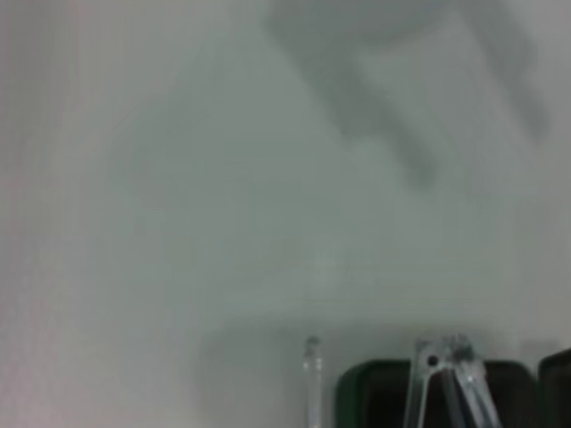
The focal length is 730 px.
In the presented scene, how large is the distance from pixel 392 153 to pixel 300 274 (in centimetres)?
5.9

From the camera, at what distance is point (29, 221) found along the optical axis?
7.76 inches

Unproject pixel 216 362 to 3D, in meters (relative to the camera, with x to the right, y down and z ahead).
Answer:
(-0.019, 0.041, 0.204)

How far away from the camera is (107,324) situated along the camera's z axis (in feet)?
0.64

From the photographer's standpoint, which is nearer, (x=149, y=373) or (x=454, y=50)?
(x=149, y=373)

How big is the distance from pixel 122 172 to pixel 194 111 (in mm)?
31

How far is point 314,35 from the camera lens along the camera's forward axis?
10.09 inches

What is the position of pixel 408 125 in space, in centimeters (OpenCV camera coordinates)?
(4.3, -3.1, 25.9)

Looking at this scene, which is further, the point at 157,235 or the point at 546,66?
the point at 546,66

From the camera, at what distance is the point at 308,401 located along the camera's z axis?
0.21 meters

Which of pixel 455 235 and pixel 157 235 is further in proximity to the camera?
pixel 455 235

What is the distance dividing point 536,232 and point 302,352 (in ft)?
0.35

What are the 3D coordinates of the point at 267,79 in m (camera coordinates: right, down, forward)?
(-0.006, -0.044, 0.242)

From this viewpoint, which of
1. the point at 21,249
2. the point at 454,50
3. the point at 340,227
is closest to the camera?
the point at 21,249

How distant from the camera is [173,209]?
214 millimetres

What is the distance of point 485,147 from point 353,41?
0.06m

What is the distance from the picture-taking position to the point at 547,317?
10.07 inches

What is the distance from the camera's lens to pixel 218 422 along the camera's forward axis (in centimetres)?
19.9

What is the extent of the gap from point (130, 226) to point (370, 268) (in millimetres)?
76

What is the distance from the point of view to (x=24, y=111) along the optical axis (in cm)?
20.7

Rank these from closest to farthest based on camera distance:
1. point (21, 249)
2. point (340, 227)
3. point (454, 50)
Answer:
point (21, 249), point (340, 227), point (454, 50)

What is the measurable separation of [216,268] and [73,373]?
4.8 centimetres

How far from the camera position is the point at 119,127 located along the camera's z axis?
21.6 centimetres
